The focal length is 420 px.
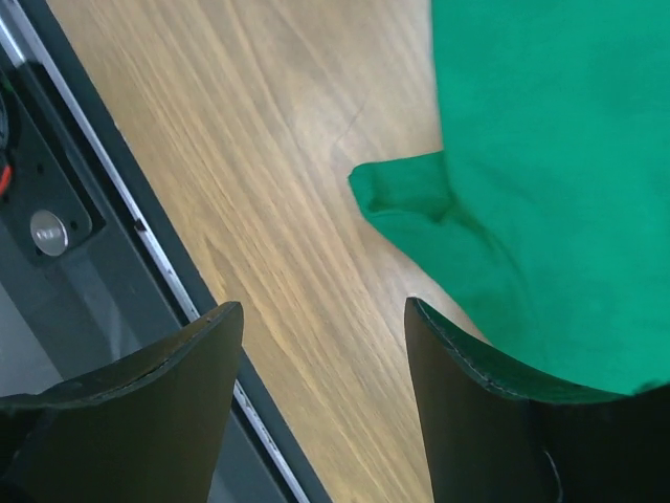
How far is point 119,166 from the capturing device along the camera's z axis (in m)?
0.250

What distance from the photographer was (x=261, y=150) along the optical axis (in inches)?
8.62

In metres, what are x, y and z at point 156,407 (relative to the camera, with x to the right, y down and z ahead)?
(-0.035, 0.029, 0.079)

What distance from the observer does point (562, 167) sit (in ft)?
0.572

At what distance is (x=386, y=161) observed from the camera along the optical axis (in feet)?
0.656

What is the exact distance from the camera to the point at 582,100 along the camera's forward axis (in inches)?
6.54

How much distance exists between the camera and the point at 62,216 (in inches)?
10.42

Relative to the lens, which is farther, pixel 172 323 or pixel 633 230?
pixel 172 323

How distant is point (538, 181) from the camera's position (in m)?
0.179

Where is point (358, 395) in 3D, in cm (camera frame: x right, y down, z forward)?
(1.2, 8.2, 24.0)

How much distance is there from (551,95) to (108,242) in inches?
10.29

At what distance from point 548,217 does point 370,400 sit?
0.451ft

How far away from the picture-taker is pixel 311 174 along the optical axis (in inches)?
8.40

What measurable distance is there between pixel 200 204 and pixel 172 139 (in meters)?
0.040

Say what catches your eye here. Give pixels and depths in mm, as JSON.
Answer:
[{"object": "black rail", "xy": [95, 178], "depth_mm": 255}]

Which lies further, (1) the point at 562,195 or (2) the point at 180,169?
(2) the point at 180,169

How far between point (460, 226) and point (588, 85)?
0.077 metres

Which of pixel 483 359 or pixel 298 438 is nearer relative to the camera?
pixel 483 359
